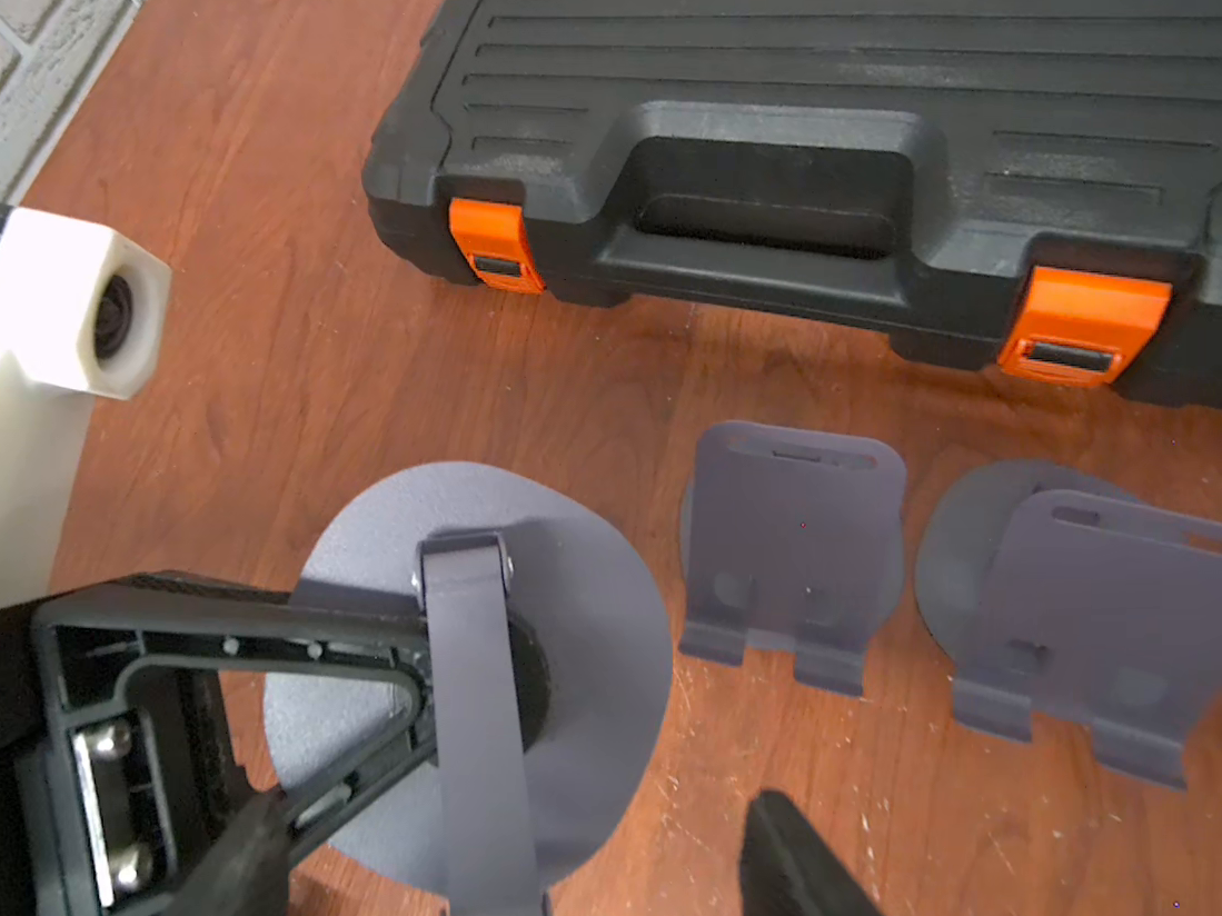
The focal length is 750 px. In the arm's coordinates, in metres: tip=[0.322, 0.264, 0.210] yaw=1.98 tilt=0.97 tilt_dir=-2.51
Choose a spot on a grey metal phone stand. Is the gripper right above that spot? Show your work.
Grey metal phone stand: pixel (1094, 606)
Spot straight below the gripper: (692, 835)
Offset right in the picture ≈ 0.120 m
Offset up in the picture ≈ 0.054 m
Picture right, in the arm's axes = (cos(yaw), sin(yaw)) = (cos(1.98), sin(1.98)) = (-0.398, 0.917)
Picture up, in the arm's axes = (-sin(yaw), cos(yaw)) = (-0.917, -0.398)
Move = offset right × picture right + offset up × picture up = 0.120 × (-0.398, 0.917) + 0.054 × (-0.917, -0.398) = (-0.097, 0.089) m
Target = tip + move = (0.322, 0.264) + (-0.097, 0.089) = (0.225, 0.353) m
Distance to move = √((-0.097)² + 0.089²) = 0.132 m
Lined up (within 0.02 m)? 0.132 ≥ 0.02, so no
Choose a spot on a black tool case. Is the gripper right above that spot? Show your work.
Black tool case: pixel (872, 36)
Spot straight below the gripper: (692, 835)
Offset right in the picture ≈ 0.101 m
Offset up in the picture ≈ 0.258 m
Picture right, in the arm's axes = (cos(yaw), sin(yaw)) = (cos(1.98), sin(1.98)) = (-0.398, 0.917)
Picture up, in the arm's axes = (-sin(yaw), cos(yaw)) = (-0.917, -0.398)
Move = offset right × picture right + offset up × picture up = 0.101 × (-0.398, 0.917) + 0.258 × (-0.917, -0.398) = (-0.277, -0.010) m
Target = tip + move = (0.322, 0.264) + (-0.277, -0.010) = (0.045, 0.254) m
Distance to move = √((-0.277)² + (-0.010)²) = 0.277 m
Lined up (within 0.02 m)? 0.277 ≥ 0.02, so no
